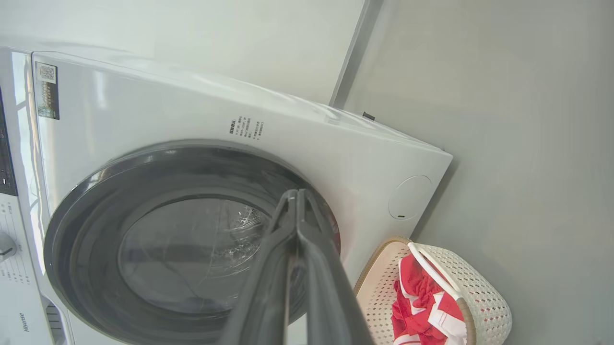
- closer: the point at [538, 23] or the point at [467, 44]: the point at [538, 23]
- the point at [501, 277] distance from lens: 411 millimeters
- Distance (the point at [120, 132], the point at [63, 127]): 71 millimeters
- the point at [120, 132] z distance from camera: 324 millimeters
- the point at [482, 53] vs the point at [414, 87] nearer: the point at [482, 53]
